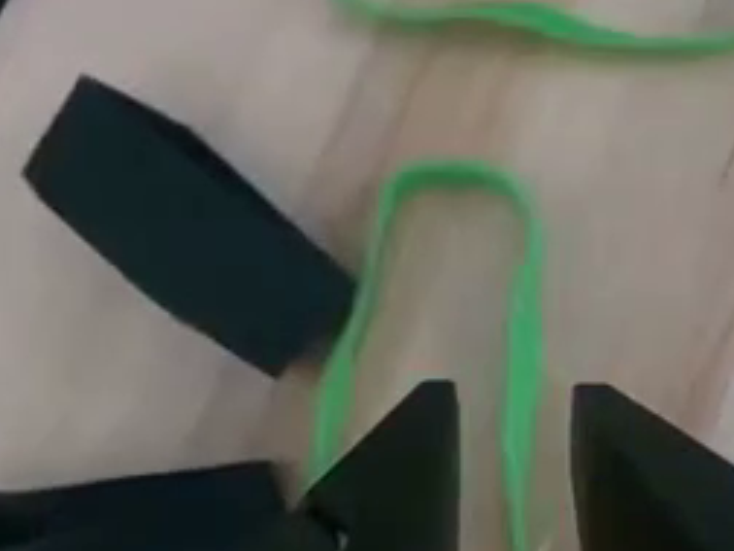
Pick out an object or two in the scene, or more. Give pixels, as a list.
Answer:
- long green band [444, 307]

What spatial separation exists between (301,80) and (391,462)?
0.091m

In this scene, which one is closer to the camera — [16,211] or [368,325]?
[368,325]

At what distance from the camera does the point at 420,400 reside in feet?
0.322

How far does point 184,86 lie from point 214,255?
0.135ft

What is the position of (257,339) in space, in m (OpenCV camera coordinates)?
(-0.015, 0.009, 0.133)

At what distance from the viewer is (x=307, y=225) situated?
15.2cm

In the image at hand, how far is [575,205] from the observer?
0.467ft

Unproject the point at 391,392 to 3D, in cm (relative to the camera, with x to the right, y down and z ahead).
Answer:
(0.4, 1.7, 14.3)

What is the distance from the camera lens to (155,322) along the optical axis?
0.509 feet

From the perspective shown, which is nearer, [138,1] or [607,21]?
[607,21]

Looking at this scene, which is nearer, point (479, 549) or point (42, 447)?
point (479, 549)

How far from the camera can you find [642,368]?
0.440 feet

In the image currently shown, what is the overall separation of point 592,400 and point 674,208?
49 millimetres

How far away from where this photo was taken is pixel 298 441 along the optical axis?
14.4cm

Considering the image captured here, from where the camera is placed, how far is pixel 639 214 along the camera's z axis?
0.139 metres

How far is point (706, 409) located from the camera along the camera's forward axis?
13.1 cm
